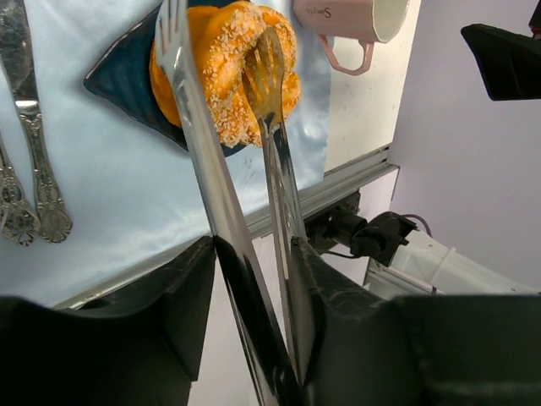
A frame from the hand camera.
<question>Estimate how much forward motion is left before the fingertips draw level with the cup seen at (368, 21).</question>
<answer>0.269 meters</answer>
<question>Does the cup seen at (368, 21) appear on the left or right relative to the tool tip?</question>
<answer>right</answer>
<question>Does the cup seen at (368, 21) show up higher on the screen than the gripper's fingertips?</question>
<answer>yes</answer>
